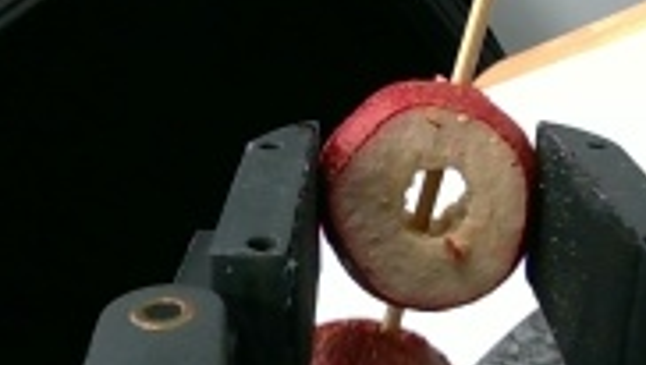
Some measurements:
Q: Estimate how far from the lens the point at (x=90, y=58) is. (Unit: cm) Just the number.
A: 134.1
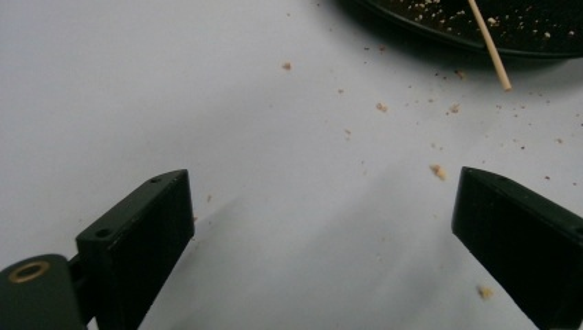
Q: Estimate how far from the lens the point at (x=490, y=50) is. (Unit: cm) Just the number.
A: 14.1
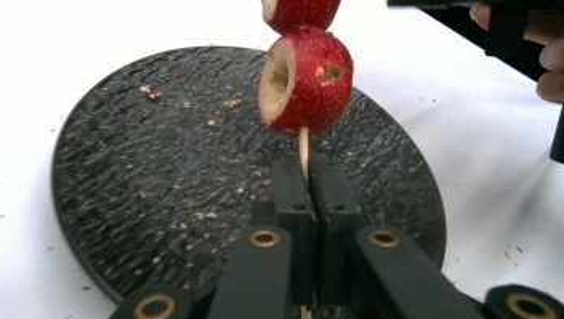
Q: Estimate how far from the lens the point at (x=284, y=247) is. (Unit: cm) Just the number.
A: 6.8
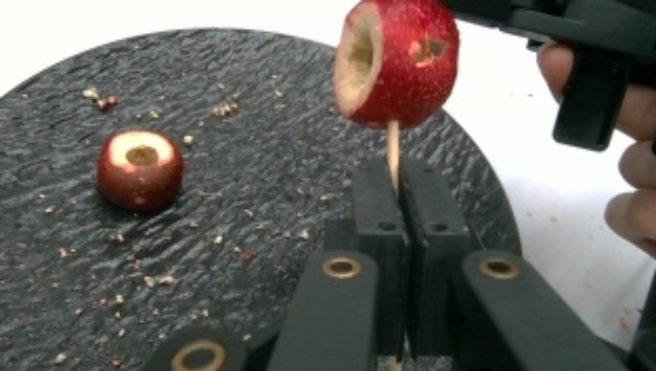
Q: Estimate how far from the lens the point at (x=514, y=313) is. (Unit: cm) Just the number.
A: 6.0
